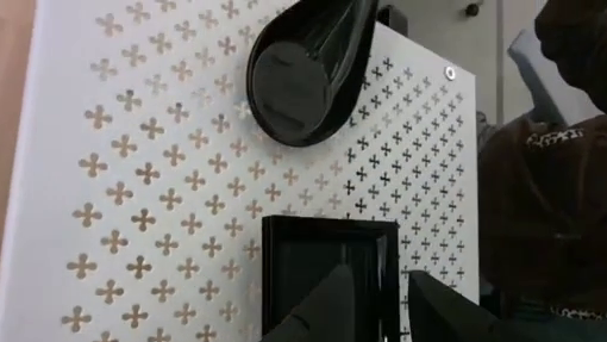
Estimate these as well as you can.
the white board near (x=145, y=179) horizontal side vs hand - left
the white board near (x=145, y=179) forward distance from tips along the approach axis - 1.2 inches
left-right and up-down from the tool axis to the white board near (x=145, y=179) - 3.1 inches left and 0.9 inches up
